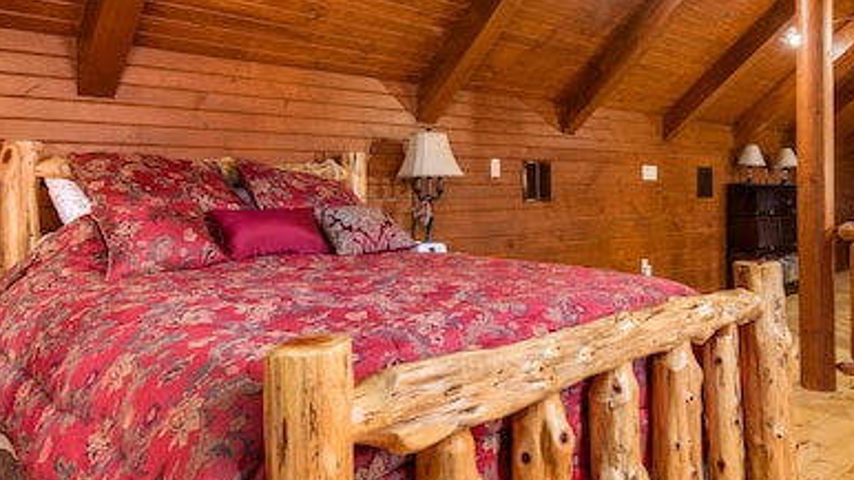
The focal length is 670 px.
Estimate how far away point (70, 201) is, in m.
2.64
